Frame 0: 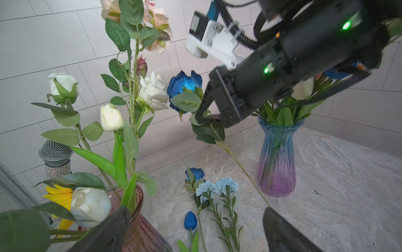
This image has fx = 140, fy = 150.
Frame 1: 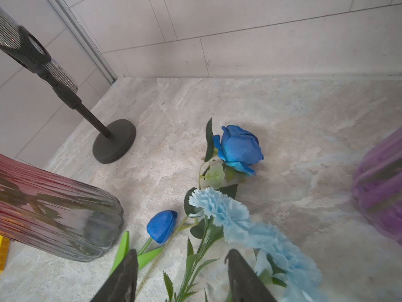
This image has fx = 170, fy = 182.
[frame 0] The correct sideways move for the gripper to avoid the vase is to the left.
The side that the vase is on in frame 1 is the left.
